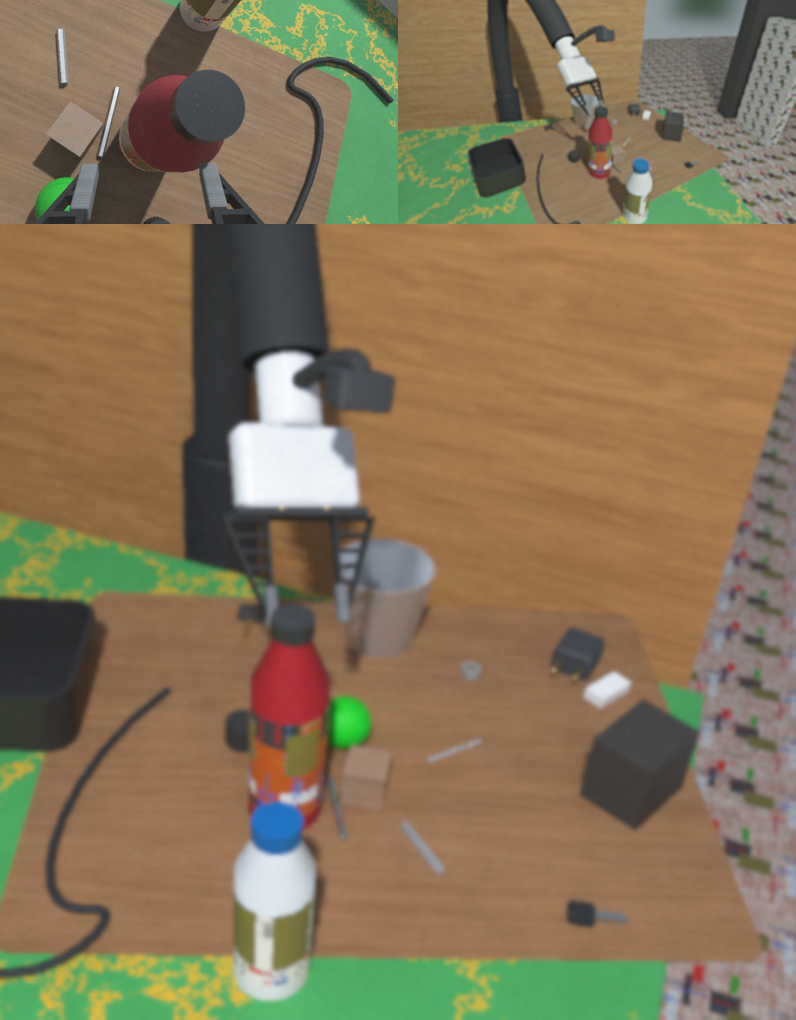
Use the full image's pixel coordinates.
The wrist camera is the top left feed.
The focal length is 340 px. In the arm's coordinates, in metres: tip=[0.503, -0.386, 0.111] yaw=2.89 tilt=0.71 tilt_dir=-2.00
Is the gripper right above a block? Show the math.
Block: at (75, 129)
Spot straight below the gripper: (123, 169)
Error right in the picture ≈ -0.041 m
Error up in the picture ≈ 0.031 m
Picture right, in the arm's axes = (cos(yaw), sin(yaw)) = (cos(2.89), sin(2.89)) = (-0.969, 0.249)
Picture up, in the arm's axes = (-sin(yaw), cos(yaw)) = (-0.249, -0.969)
Move = error right × picture right + error up × picture up = -0.041 × (-0.969, 0.249) + 0.031 × (-0.249, -0.969) = (0.032, -0.040) m
New position = tip + move = (0.503, -0.386) + (0.032, -0.040) = (0.535, -0.426) m
Length of the move = √(0.032² + (-0.040)²) = 0.051 m
Lined up (within 0.02 m)? 0.051 ≥ 0.02, so no
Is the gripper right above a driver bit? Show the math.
Driver bit: at (108, 122)
Spot straight below the gripper: (123, 169)
Error right in the picture ≈ -0.015 m
Error up in the picture ≈ 0.041 m
Picture right, in the arm's axes = (cos(yaw), sin(yaw)) = (cos(2.89), sin(2.89)) = (-0.969, 0.249)
Picture up, in the arm's axes = (-sin(yaw), cos(yaw)) = (-0.249, -0.969)
Move = error right × picture right + error up × picture up = -0.015 × (-0.969, 0.249) + 0.041 × (-0.249, -0.969) = (0.004, -0.043) m
New position = tip + move = (0.503, -0.386) + (0.004, -0.043) = (0.507, -0.429) m
Length of the move = √(0.004² + (-0.043)²) = 0.043 m
Lined up (within 0.02 m)? 0.043 ≥ 0.02, so no
